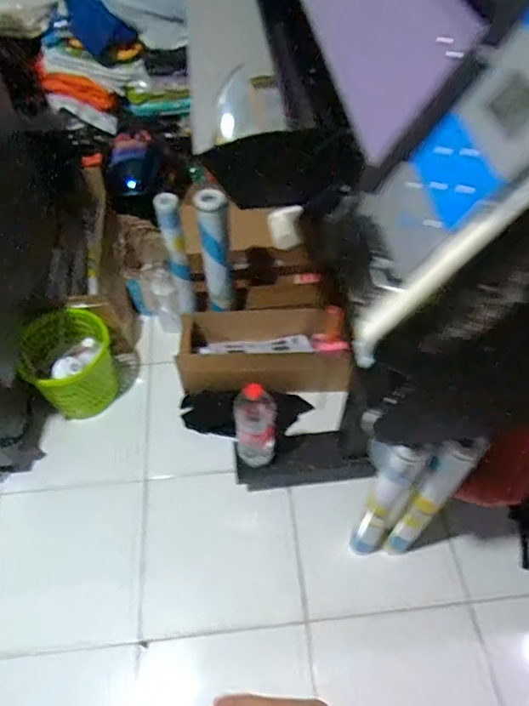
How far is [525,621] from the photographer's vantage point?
1.180 metres

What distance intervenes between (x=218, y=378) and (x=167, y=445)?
0.239 meters

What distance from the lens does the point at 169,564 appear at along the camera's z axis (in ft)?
4.350

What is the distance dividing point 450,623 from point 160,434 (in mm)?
885

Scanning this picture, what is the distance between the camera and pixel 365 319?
422 millimetres

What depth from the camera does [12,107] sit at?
5.053ft

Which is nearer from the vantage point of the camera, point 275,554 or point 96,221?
point 275,554

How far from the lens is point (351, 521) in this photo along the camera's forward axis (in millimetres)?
1313

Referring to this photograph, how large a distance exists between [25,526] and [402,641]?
3.224 feet

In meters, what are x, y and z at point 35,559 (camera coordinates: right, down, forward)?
(-0.579, 0.521, 1.262)

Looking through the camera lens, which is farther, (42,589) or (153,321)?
(153,321)

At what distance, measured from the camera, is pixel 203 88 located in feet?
3.691

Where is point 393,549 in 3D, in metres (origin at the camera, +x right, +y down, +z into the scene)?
(0.322, 0.491, 1.250)

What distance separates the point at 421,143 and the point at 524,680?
4.176 feet

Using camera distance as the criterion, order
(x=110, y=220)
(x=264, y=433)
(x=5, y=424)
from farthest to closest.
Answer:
(x=110, y=220)
(x=5, y=424)
(x=264, y=433)

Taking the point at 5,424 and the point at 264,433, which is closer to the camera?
the point at 264,433

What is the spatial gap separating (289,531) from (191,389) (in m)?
0.478

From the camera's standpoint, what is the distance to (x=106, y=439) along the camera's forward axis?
141.7cm

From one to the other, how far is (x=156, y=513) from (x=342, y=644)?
0.572 meters

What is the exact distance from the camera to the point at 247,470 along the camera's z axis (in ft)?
4.336

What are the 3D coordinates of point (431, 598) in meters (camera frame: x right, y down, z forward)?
(0.411, 0.603, 1.228)

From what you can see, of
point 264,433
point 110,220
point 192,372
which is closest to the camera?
point 264,433

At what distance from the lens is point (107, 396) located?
1.471 m
